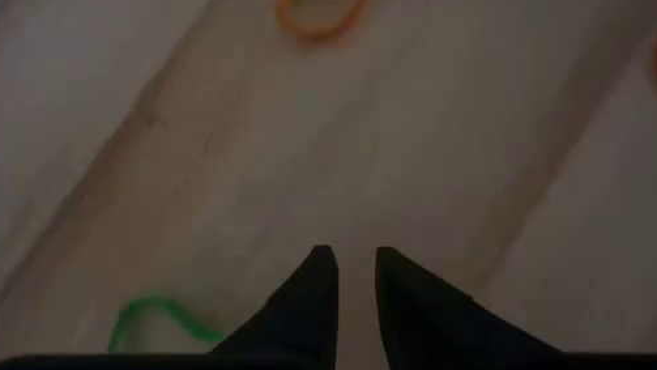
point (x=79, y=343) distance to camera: 14.3 cm
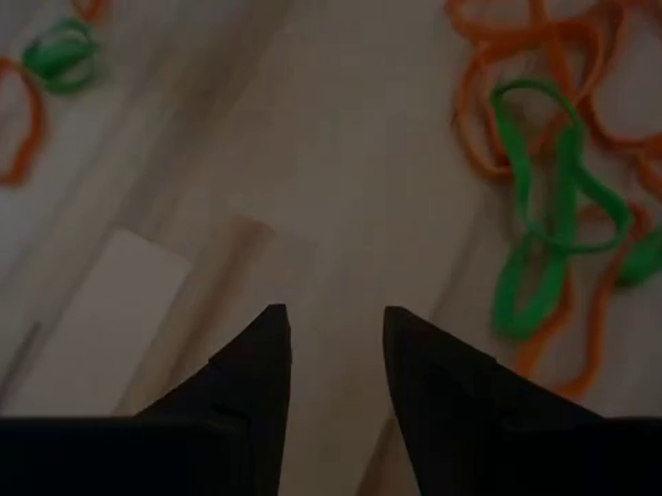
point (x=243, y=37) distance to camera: 20.8 cm
